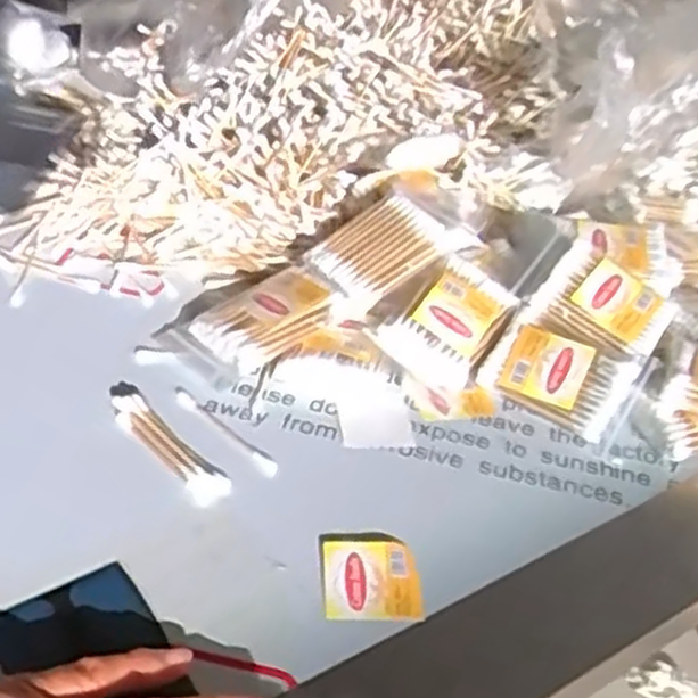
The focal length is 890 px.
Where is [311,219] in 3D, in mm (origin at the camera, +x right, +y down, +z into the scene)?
(-24, -84, 580)

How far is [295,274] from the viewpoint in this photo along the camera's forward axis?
20.45 inches

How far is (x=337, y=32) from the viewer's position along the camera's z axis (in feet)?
2.253

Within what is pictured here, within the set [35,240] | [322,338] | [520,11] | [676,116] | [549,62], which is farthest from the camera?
[520,11]

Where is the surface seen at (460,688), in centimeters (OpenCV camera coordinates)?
(4.5, 13.8, 35.3)

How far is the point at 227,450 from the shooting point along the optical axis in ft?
1.461

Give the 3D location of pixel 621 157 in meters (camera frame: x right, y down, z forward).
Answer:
(0.200, -0.140, 0.653)

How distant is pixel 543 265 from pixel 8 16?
501 millimetres

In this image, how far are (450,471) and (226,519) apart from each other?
0.119m

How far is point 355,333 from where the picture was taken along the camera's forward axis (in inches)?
19.61

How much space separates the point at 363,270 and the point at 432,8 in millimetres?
415

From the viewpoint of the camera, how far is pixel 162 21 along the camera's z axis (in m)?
0.778

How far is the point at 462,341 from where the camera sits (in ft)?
1.633

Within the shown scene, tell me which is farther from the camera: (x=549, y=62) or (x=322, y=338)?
(x=549, y=62)

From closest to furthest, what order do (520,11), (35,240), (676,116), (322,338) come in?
(322,338)
(35,240)
(676,116)
(520,11)

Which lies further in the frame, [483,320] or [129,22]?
[129,22]

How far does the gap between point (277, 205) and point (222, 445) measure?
7.78 inches

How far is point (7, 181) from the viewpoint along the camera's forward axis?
1.982 feet

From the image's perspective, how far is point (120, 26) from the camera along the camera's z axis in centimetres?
81.9

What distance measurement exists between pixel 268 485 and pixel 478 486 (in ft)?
0.351

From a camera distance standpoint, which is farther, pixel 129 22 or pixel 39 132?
pixel 129 22

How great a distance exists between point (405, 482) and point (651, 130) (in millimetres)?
358

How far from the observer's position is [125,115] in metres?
0.685
